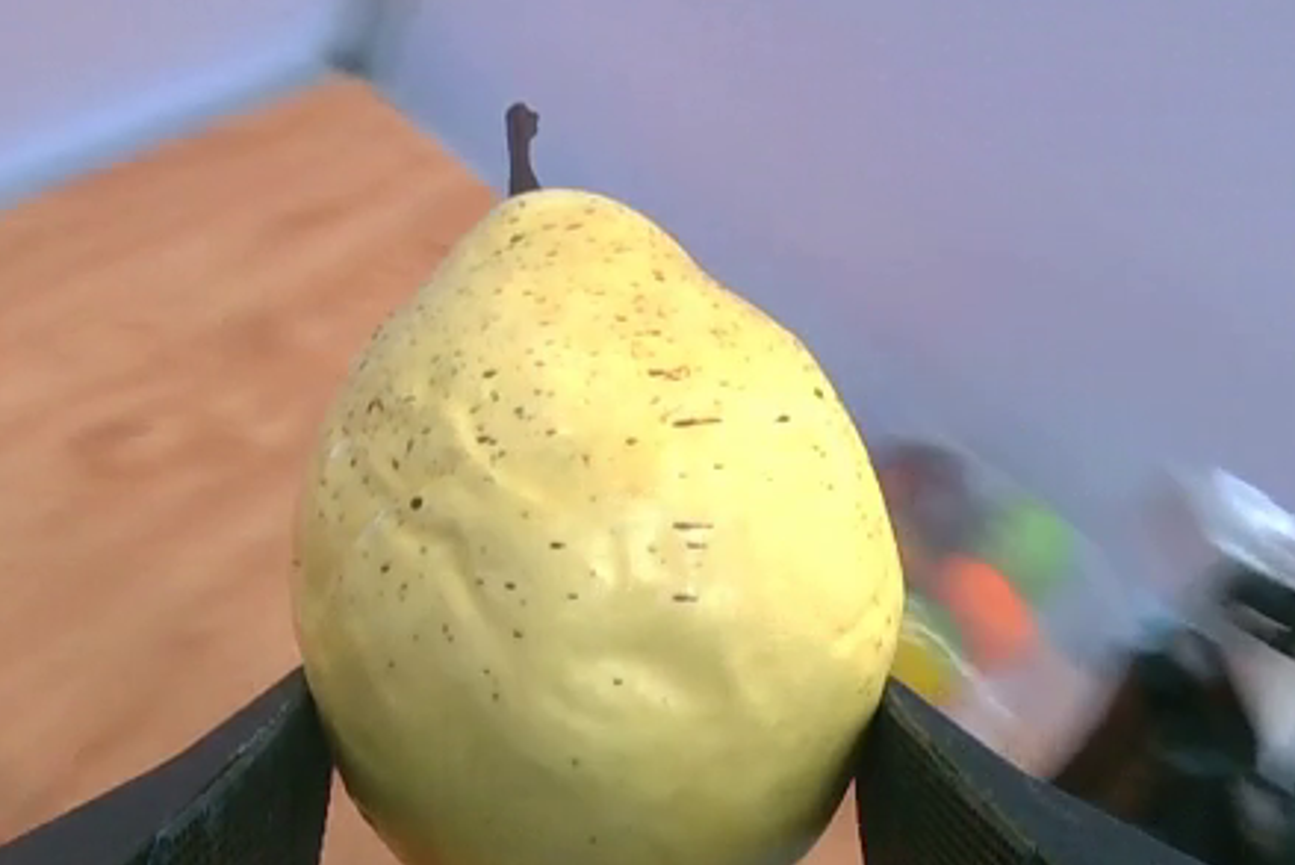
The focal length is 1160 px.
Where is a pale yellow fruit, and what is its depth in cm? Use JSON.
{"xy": [600, 591], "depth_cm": 10.8}
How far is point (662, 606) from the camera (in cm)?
10.9
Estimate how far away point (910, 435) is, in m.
0.751
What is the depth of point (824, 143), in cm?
74.3
